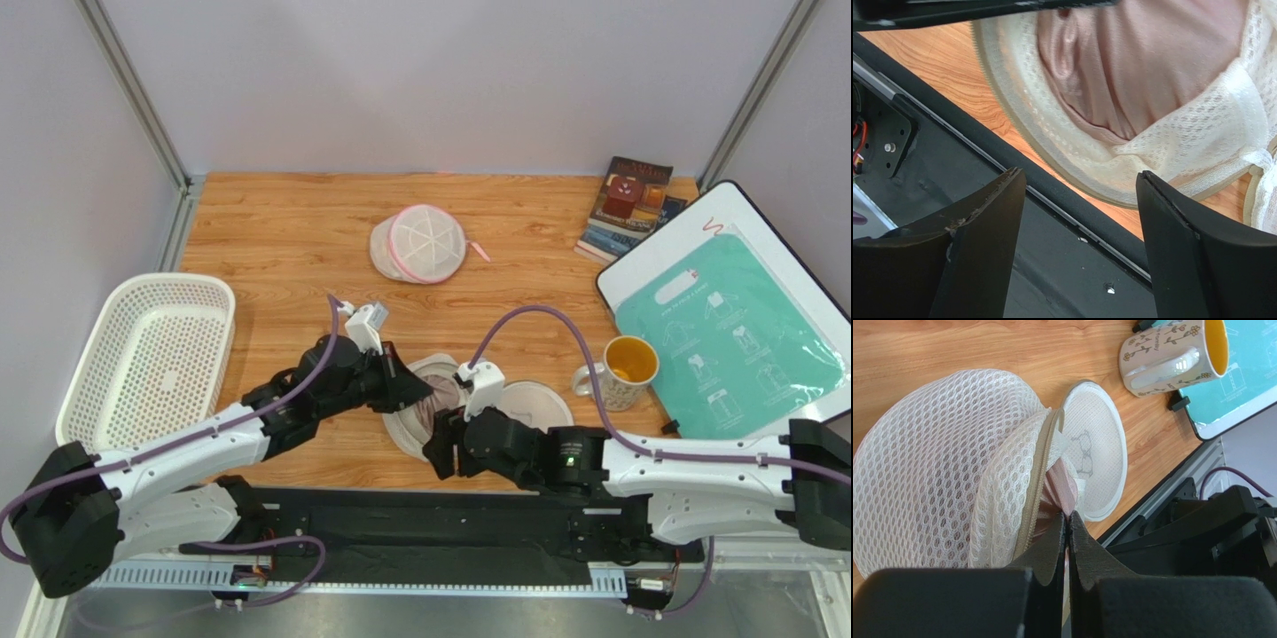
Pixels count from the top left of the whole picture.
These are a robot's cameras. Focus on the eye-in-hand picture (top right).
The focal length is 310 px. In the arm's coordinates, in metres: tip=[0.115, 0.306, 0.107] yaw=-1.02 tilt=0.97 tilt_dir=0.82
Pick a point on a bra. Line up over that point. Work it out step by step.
Bra: pixel (1145, 56)
Where the gripper would land: (1086, 177)
Error right in the picture ~ 0.035 m
Error up in the picture ~ 0.050 m
Picture right, in the arm's axes = (cos(yaw), sin(yaw)) = (cos(-1.02), sin(-1.02)) = (0.523, -0.852)
Picture up, in the arm's axes = (-sin(yaw), cos(yaw)) = (0.852, 0.523)
Move = error right * picture right + error up * picture up = 0.035 * (0.523, -0.852) + 0.050 * (0.852, 0.523) = (0.061, -0.004) m
Target = tip + move = (0.115, 0.306) + (0.061, -0.004) = (0.176, 0.302) m
Length of the move = sqrt(0.061**2 + (-0.004)**2) = 0.061 m
Lined up before the move (within 0.02 m)? 0.061 >= 0.02, so no
